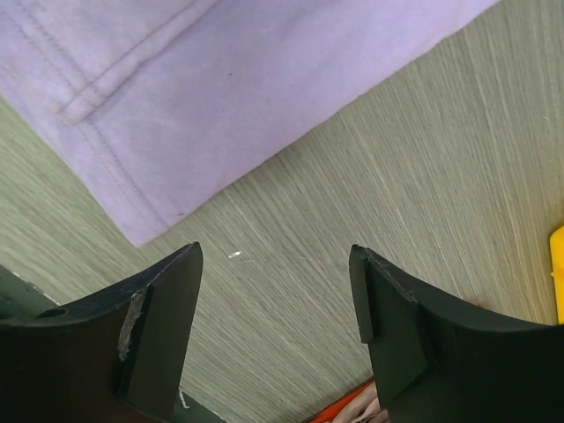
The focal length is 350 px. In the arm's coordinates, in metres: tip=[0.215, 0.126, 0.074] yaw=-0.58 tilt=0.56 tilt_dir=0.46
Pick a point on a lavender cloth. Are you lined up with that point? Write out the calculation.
Lavender cloth: pixel (161, 99)
Where the gripper would land: (246, 202)
Error right in the picture: about -0.040 m
Error up in the picture: about 0.060 m
Picture right, in the arm's axes = (cos(yaw), sin(yaw)) = (cos(-0.58), sin(-0.58)) = (0.836, -0.548)
Picture up, in the arm's axes = (-sin(yaw), cos(yaw)) = (0.548, 0.836)
Move = error right * picture right + error up * picture up = -0.040 * (0.836, -0.548) + 0.060 * (0.548, 0.836) = (-0.001, 0.072) m
Target = tip + move = (0.215, 0.126) + (-0.001, 0.072) = (0.214, 0.198) m
Length of the move = sqrt((-0.001)^2 + 0.072^2) = 0.072 m
Lined up (within 0.02 m)? 0.072 >= 0.02, so no
